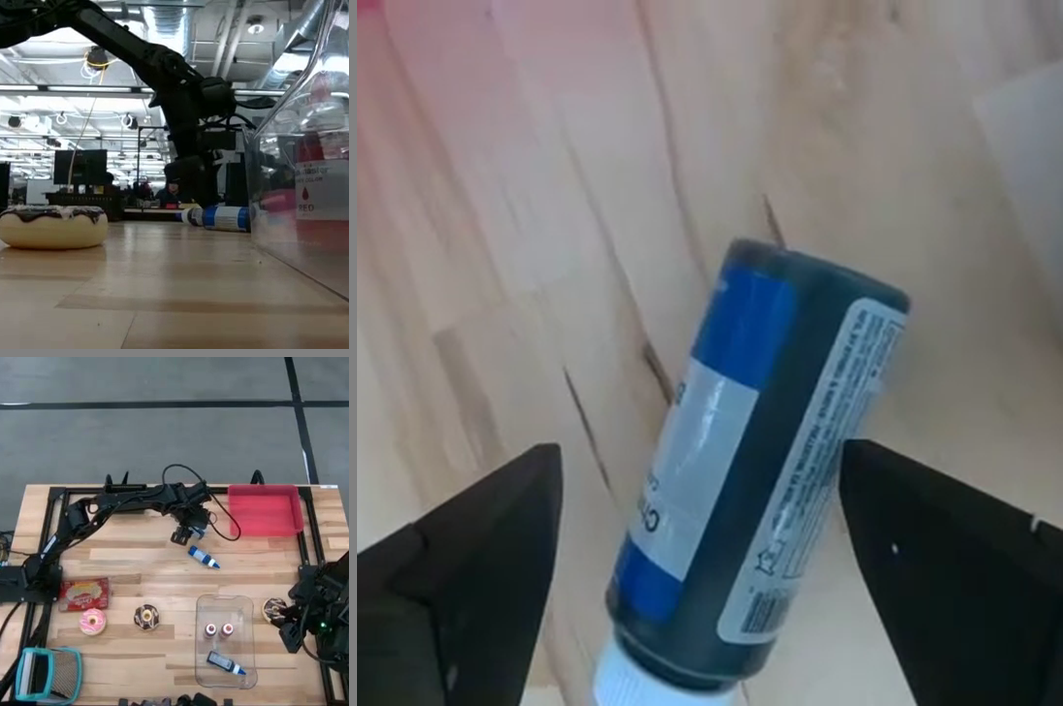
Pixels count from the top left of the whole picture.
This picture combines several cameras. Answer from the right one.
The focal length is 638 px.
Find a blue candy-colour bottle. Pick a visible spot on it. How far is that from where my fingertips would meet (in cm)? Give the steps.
Where the fingertips would meet: at (710, 471), depth ≈ 11.0 cm
Blue candy-colour bottle: at (755, 462), depth ≈ 10.4 cm
Forward = object depth - fingertip depth = 10.4 - 11.0 = -0.6 cm
Right of the fingertips ≈ 0.7 cm
Down from the fingertips ≈ -0.2 cm
Straight-line distance = √(forward² + right² + down²) = √((-0.6)² + 0.7² + (-0.2)²) = 0.9 cm
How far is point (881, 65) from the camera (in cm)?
13.3
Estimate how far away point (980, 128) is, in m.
0.129
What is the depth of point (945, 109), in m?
0.130
